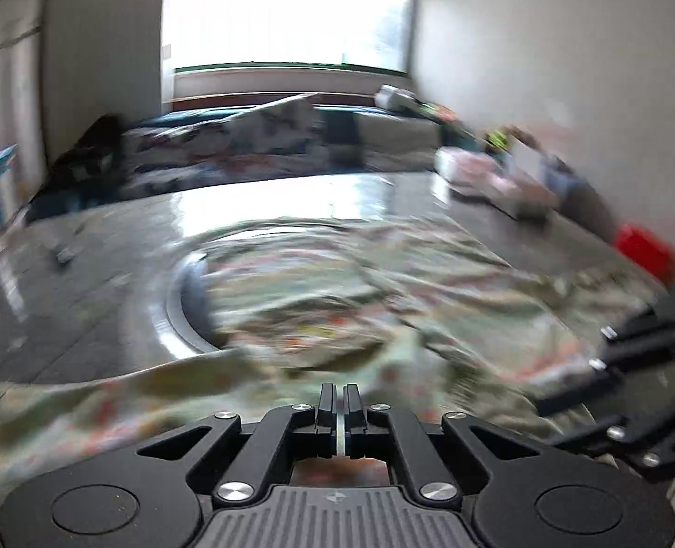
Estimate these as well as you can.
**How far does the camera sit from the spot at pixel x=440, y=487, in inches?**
2.2 in

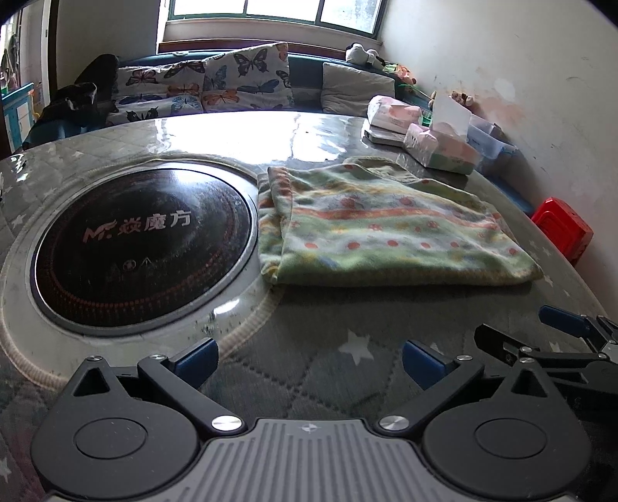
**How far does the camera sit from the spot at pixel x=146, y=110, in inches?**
48.2 in

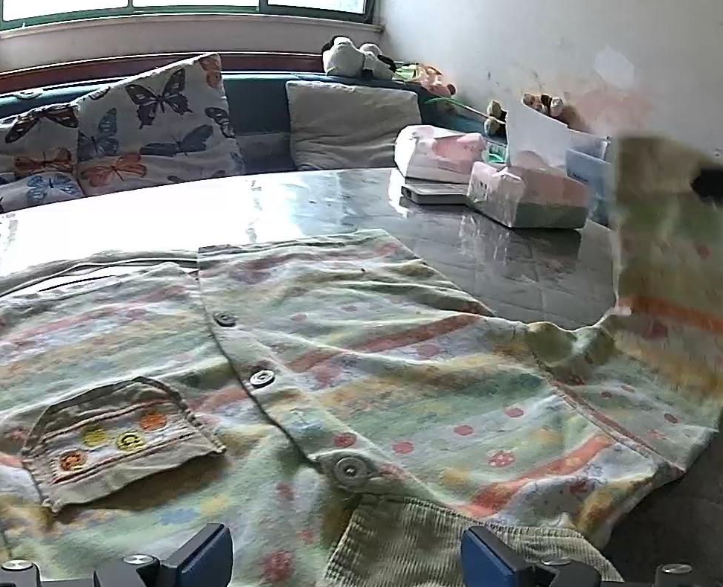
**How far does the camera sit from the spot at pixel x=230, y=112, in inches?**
79.9 in

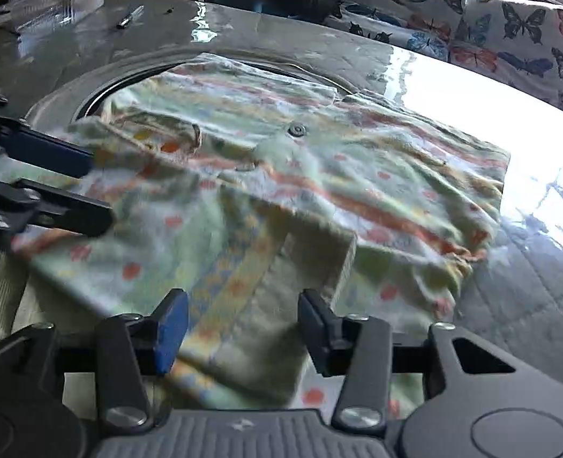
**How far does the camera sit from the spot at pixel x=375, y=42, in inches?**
21.1 in

